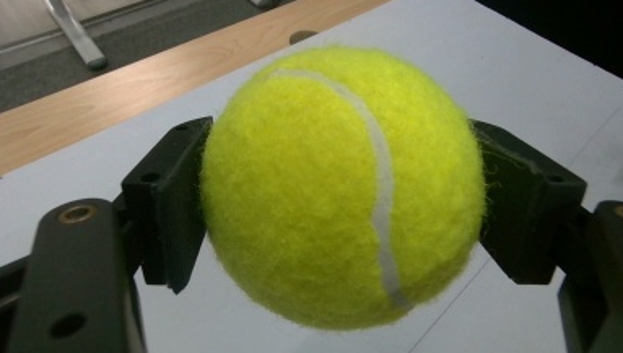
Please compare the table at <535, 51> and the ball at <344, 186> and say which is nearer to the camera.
ball
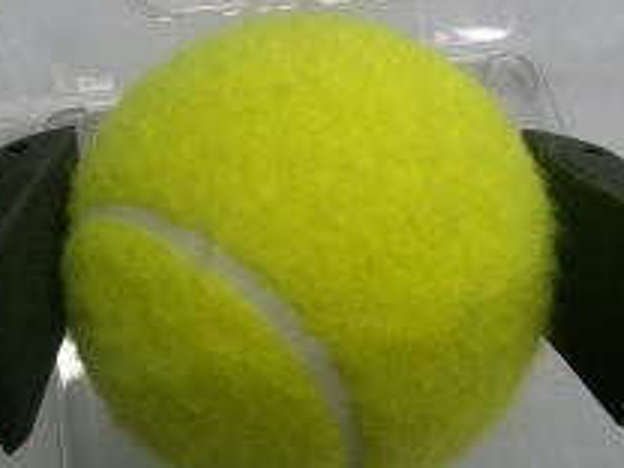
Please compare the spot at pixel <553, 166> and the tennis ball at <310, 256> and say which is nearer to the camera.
tennis ball at <310, 256>
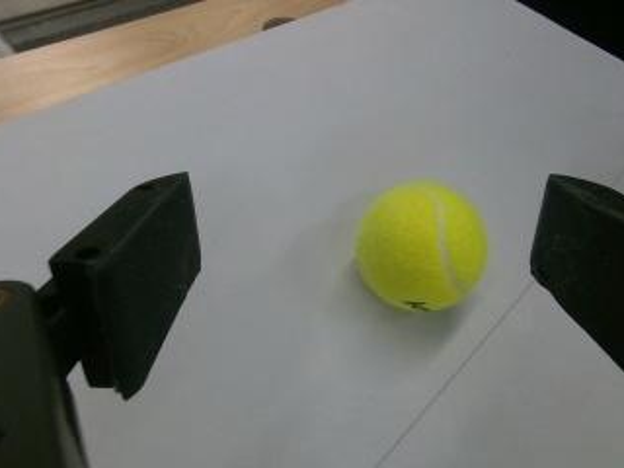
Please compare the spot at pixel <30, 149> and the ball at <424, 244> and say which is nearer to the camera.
ball at <424, 244>
